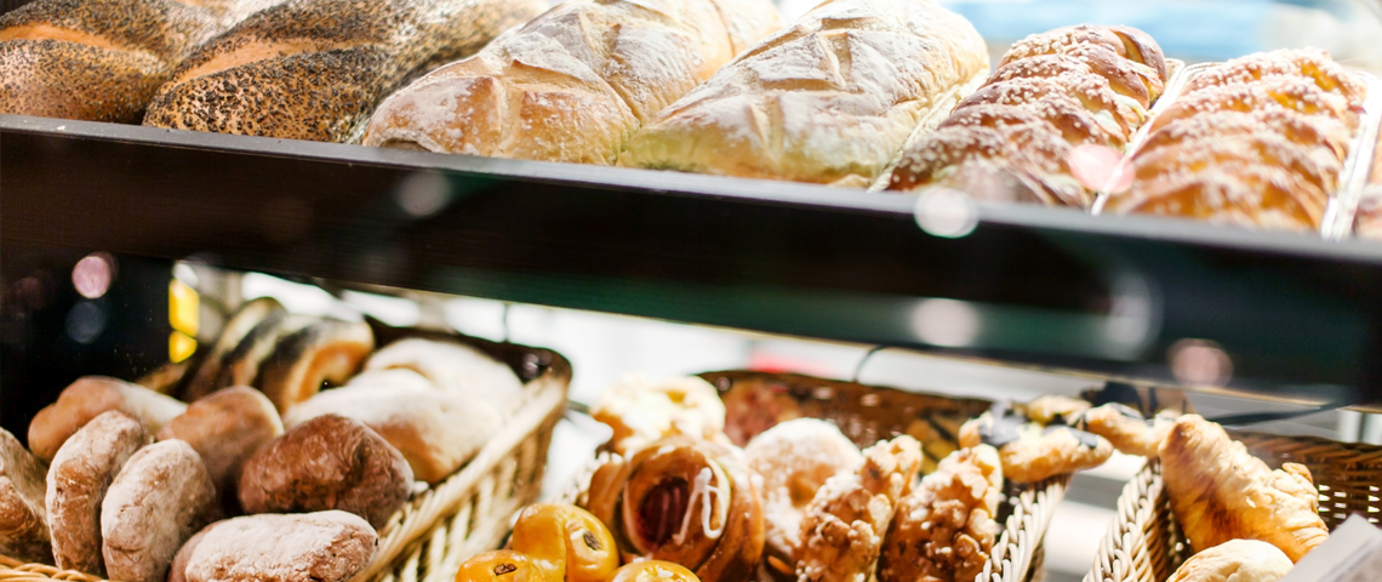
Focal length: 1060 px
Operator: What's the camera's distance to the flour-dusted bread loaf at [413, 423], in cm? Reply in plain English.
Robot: Roughly 60.4 cm.
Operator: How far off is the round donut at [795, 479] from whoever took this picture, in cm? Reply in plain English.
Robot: About 61.0 cm.
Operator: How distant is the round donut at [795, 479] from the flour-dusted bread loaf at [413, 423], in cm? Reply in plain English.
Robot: roughly 22.2 cm
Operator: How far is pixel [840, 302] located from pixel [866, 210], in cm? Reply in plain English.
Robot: Just about 3.4 cm.
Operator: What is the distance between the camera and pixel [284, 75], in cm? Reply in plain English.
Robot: Roughly 51.6 cm.
